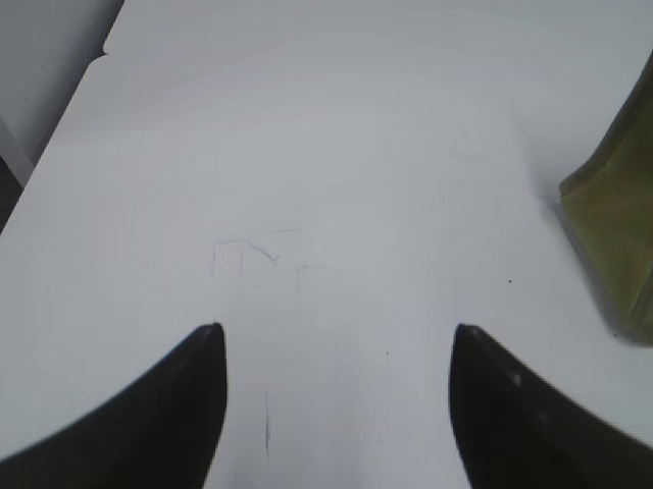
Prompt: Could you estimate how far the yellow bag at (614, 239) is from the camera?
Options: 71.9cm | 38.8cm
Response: 38.8cm

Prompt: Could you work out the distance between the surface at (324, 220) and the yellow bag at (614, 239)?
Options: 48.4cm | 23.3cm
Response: 23.3cm

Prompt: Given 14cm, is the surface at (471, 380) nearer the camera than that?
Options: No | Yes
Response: Yes

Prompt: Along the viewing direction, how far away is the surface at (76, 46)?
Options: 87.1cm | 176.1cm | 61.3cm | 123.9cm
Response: 61.3cm

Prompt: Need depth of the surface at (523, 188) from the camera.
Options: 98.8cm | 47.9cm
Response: 47.9cm

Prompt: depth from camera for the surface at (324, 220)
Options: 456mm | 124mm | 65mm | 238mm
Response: 456mm

